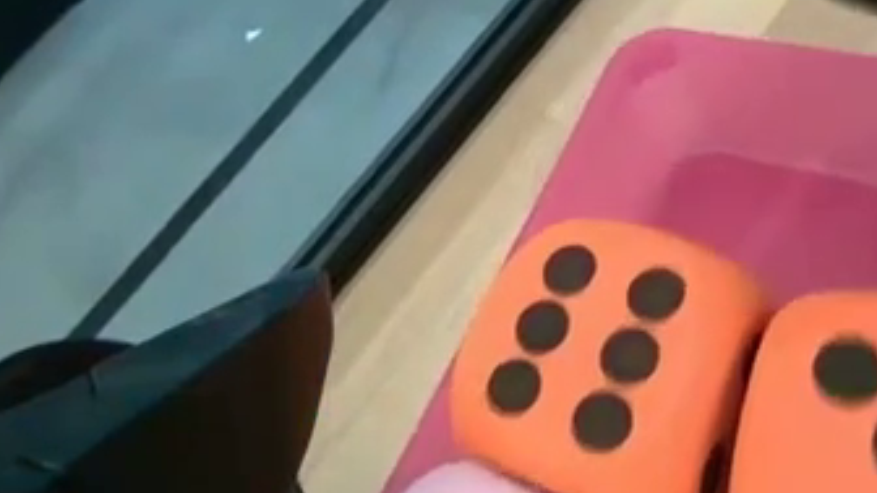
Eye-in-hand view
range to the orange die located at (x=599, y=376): 250 millimeters.
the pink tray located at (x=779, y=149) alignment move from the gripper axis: Right by 87 millimeters / down by 65 millimeters.
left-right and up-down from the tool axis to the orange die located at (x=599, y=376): Right by 4 millimeters / down by 91 millimeters.
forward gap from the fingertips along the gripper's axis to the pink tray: 246 millimeters.
